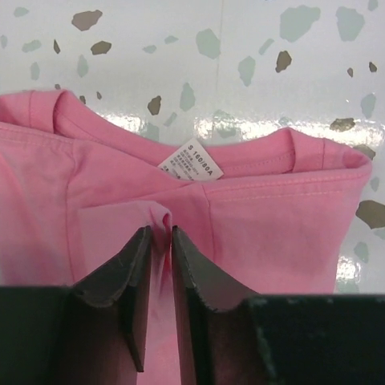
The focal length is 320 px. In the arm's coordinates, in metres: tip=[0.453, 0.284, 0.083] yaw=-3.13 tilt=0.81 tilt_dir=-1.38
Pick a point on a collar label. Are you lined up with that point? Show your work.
Collar label: at (191, 160)
Where the gripper would land if lowered straight down: (162, 233)
Offset right in the picture ≈ 0.010 m
Offset up in the picture ≈ 0.037 m
Picture right, in the arm's axes = (cos(yaw), sin(yaw)) = (cos(-3.13), sin(-3.13)) = (-1.000, -0.012)
Picture up, in the arm's axes = (-sin(yaw), cos(yaw)) = (0.012, -1.000)
Move = offset right × picture right + offset up × picture up = 0.010 × (-1.000, -0.012) + 0.037 × (0.012, -1.000) = (-0.010, -0.037) m
Goal = tip + move = (0.453, 0.284) + (-0.010, -0.037) = (0.443, 0.247) m
Distance to move = √((-0.010)² + (-0.037)²) = 0.038 m
Lined up (within 0.02 m)? 0.038 ≥ 0.02, so no
